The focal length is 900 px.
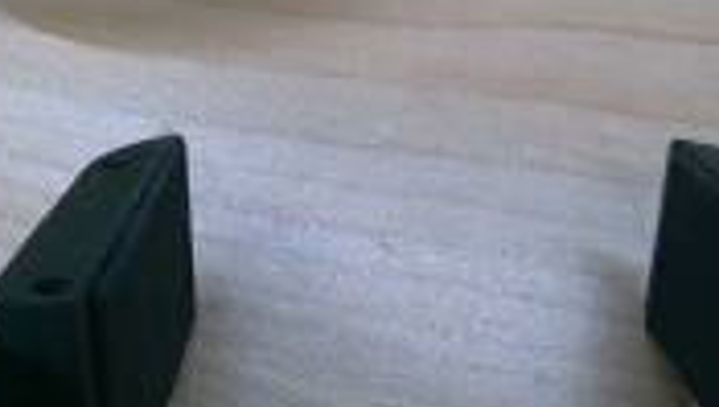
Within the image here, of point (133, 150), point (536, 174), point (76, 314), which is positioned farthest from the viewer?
point (536, 174)

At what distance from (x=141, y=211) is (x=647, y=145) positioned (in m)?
0.071

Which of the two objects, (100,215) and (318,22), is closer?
(100,215)

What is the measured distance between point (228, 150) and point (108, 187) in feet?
0.123

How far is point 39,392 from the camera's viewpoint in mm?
66

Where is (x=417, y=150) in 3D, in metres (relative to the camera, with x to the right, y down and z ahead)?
(0.008, -0.007, 0.119)

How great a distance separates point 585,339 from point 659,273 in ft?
0.052

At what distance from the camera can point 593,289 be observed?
0.361 ft

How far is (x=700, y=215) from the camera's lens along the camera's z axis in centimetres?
8.4

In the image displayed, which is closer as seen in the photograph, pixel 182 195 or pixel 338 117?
pixel 182 195

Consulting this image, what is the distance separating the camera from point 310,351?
10.6 cm

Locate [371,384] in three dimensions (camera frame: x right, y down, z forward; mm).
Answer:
(1, 21, 104)

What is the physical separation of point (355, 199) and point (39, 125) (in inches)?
1.74

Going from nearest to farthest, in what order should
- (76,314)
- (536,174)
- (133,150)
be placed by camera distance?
(76,314) < (133,150) < (536,174)

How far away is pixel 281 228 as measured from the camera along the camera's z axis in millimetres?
113

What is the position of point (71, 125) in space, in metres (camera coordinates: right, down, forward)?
(-0.039, -0.011, 0.120)

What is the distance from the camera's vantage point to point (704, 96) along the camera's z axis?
0.405 feet

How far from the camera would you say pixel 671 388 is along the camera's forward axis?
0.104 m

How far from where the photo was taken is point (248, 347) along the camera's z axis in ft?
0.348

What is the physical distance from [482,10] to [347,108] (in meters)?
0.026

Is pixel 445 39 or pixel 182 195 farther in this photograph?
pixel 445 39

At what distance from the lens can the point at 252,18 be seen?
129 millimetres

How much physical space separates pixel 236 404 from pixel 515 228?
41mm
